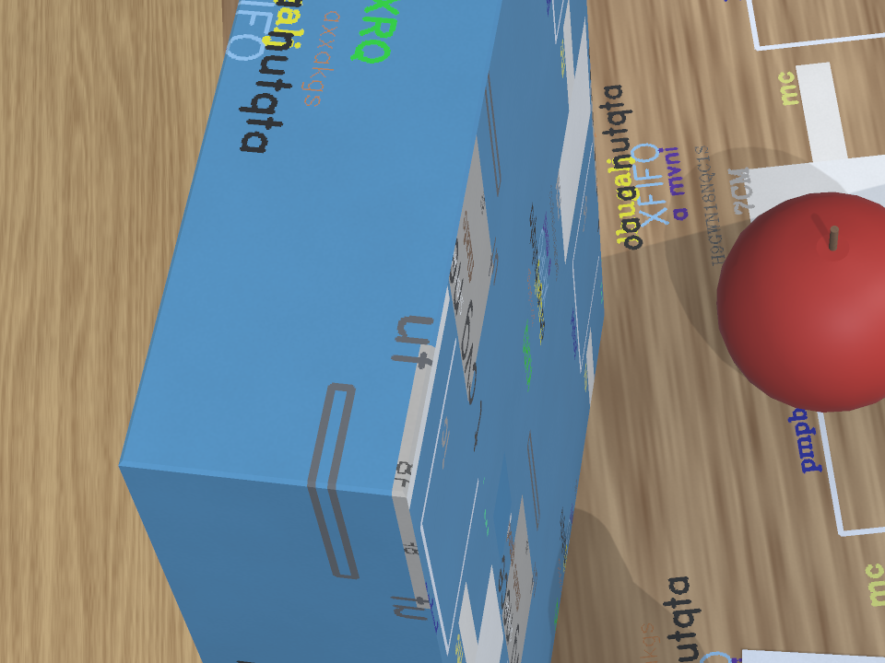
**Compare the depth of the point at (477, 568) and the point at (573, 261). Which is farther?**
the point at (573, 261)

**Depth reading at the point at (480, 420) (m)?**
0.545 metres

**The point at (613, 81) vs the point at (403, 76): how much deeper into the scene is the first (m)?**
0.355 metres

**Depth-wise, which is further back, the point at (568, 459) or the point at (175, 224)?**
the point at (175, 224)

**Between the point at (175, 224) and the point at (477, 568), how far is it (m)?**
1.113 metres

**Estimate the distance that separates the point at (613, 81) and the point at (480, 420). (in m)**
0.337 metres

